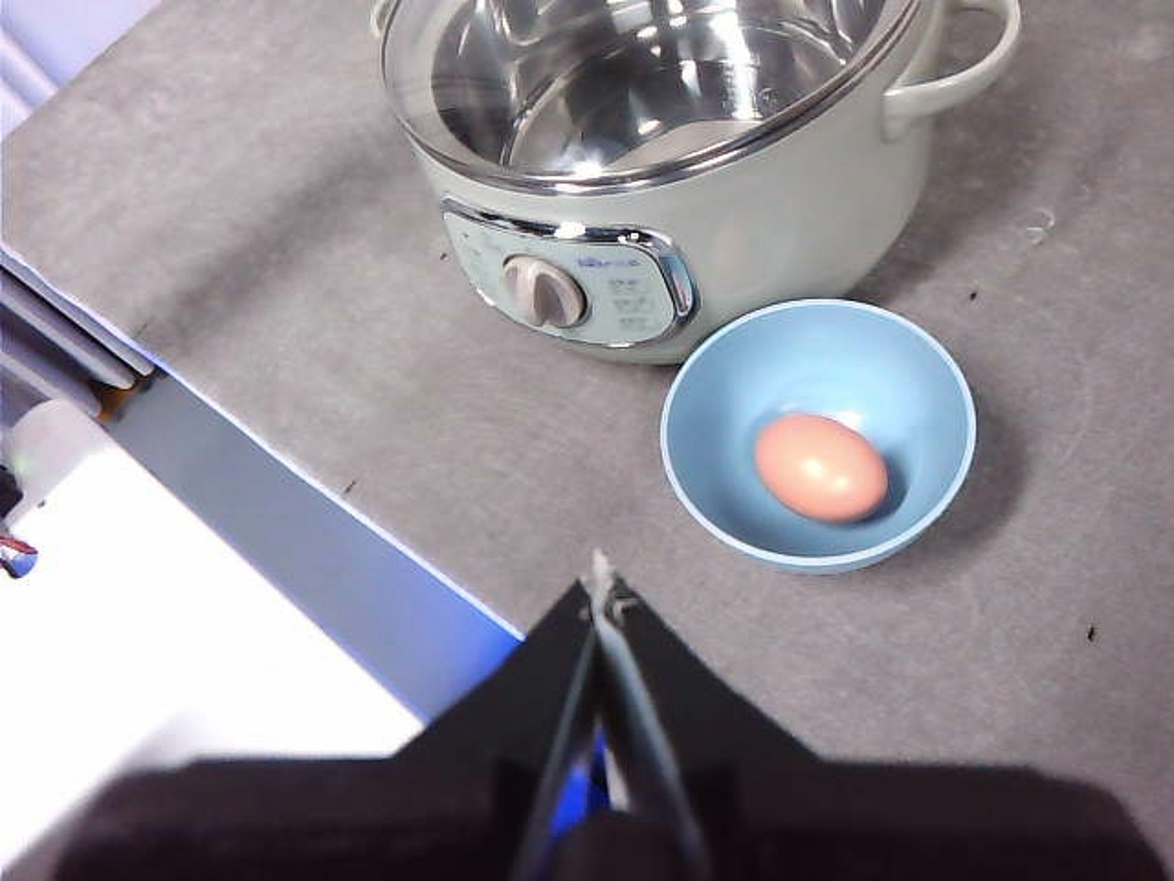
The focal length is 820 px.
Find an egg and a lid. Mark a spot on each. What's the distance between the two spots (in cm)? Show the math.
Egg: pixel (817, 467), depth ≈ 33.9 cm
Lid: pixel (523, 92), depth ≈ 44.4 cm
Difference in the image plane ≈ 23.6 cm
Depth difference = 44.4 - 33.9 = 10.5 cm
Straight-line distance = sqrt(difference in the image plane^2 + depth difference^2) = sqrt(23.6^2 + 10.5^2) = 25.8 cm
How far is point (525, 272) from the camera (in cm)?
35.1
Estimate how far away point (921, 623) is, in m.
0.334
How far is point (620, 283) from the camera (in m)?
0.343
